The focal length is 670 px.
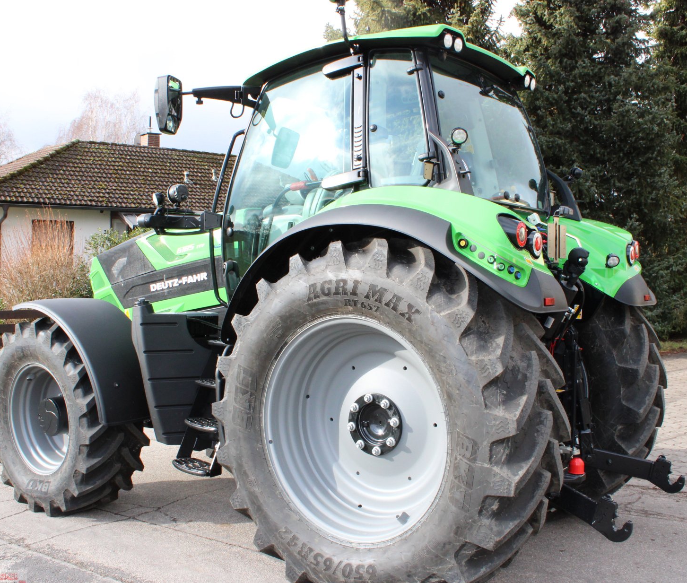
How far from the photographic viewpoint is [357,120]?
333cm

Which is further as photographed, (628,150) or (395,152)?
(628,150)

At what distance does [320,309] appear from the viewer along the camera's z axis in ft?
9.13

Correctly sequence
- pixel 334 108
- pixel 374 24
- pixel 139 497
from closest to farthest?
pixel 334 108 < pixel 139 497 < pixel 374 24

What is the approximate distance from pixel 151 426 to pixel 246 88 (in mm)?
2130

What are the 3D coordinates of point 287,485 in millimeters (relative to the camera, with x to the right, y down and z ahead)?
(-248, 854, 2949)

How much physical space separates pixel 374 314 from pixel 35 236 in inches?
672

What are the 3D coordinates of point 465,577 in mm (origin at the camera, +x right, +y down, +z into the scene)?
(425, 1001, 2349)

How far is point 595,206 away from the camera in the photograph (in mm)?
11839

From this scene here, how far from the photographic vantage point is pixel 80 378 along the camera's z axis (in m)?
3.90

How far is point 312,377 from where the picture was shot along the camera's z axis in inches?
121

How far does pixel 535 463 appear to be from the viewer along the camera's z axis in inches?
92.8

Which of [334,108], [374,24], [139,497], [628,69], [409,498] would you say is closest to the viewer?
[409,498]

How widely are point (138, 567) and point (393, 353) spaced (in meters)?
1.68

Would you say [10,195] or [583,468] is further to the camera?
[10,195]

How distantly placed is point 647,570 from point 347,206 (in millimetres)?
2224

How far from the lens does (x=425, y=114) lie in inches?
124

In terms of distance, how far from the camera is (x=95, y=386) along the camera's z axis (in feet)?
12.4

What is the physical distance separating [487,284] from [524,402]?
0.45m

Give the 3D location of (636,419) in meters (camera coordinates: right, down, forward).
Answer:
(1.57, 0.68, 3.61)

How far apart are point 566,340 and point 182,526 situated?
2391mm

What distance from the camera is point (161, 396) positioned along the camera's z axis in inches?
147

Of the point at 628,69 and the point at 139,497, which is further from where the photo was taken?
the point at 628,69
